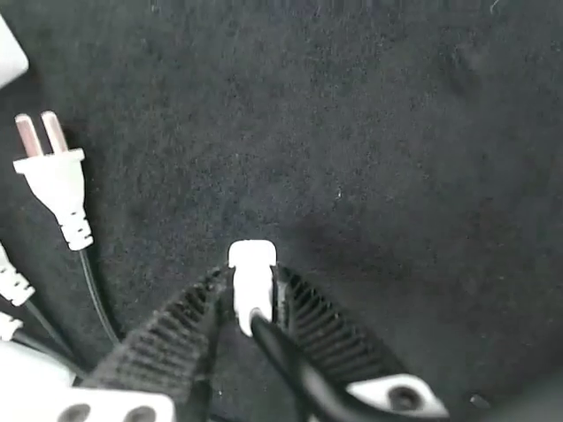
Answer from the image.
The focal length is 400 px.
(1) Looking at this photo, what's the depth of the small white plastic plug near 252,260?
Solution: 0.13 m
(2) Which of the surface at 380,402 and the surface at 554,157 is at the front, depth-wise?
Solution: the surface at 380,402
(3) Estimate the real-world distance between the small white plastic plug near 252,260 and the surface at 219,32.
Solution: 0.10 m
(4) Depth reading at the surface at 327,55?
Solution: 0.17 m
